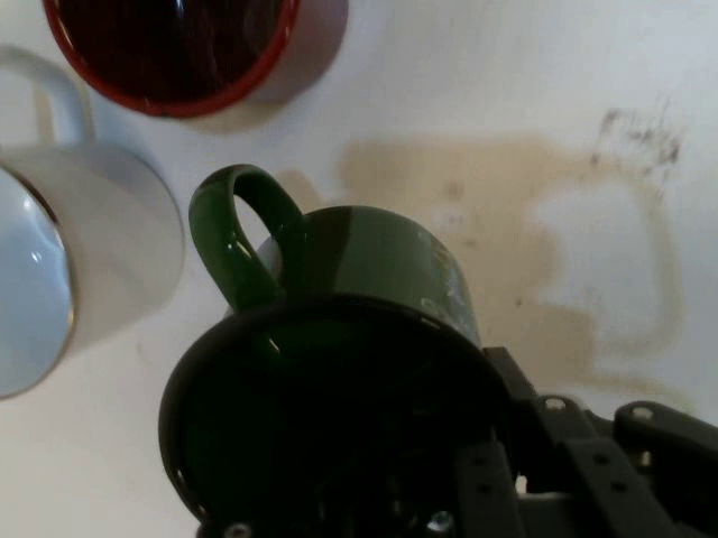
Operator: how far away is the white mug at 107,263 from the camera in this shot
Round it.
Robot: 29 cm
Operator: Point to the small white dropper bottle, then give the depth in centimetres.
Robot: I can't answer that: there isn't a small white dropper bottle in the photo.
Operator: Can you tell how far the stain at 505,224 is from the camera? Round it.
Robot: 31 cm
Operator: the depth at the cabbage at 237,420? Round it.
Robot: This photo doesn't show any cabbage.
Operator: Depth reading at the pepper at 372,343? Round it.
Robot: I can't spot any pepper.
